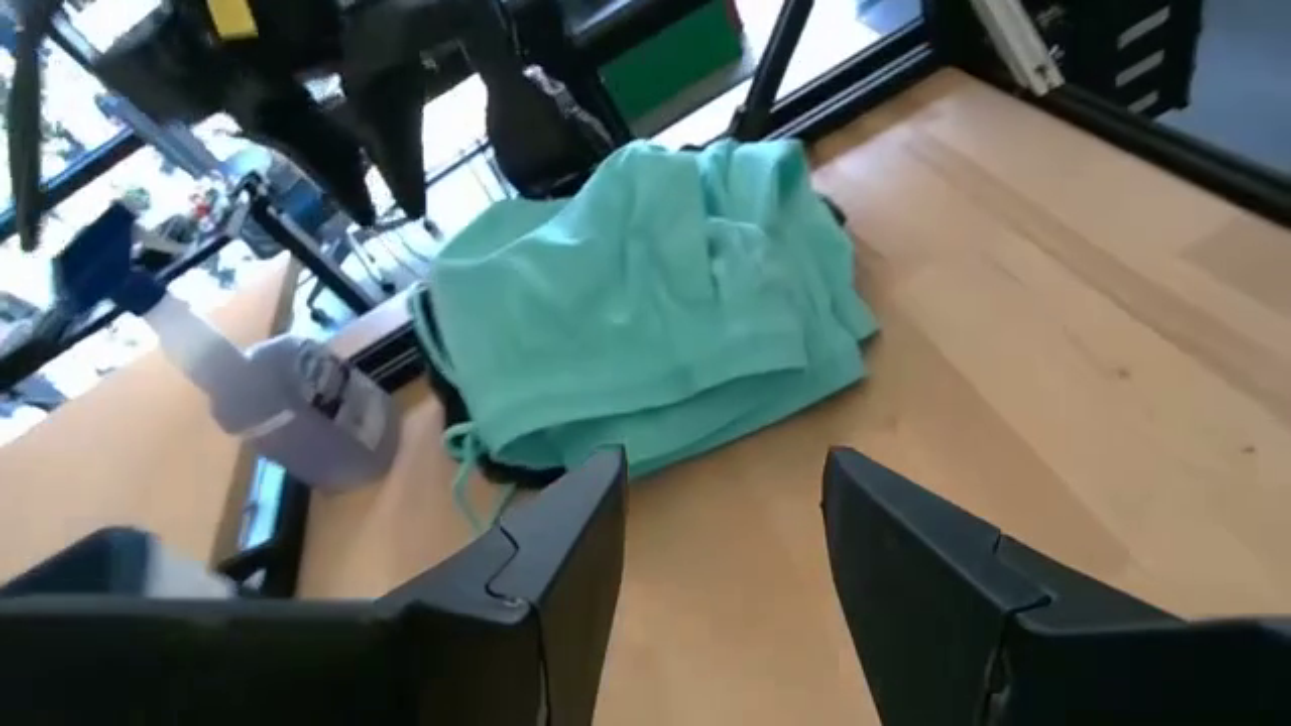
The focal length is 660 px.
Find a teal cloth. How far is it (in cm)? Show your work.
Pixel: (652, 313)
Opposite edges: (460, 389), (835, 225)
Apparent size = √((835 − 460)² + (389 − 225)²) = 409 px
Actual size ≈ 27.1 cm
Distance from the camera = focal length × actual size / apparent size = 660 × 27.1 / 409 = 43.7 cm
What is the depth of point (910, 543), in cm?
7.5
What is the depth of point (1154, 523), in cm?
30.4
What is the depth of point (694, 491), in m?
0.431
